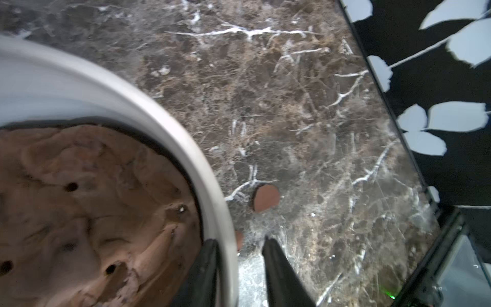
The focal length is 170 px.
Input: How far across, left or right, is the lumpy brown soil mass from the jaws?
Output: 92 millimeters to the left.
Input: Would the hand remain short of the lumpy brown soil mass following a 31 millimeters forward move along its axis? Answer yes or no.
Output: No.
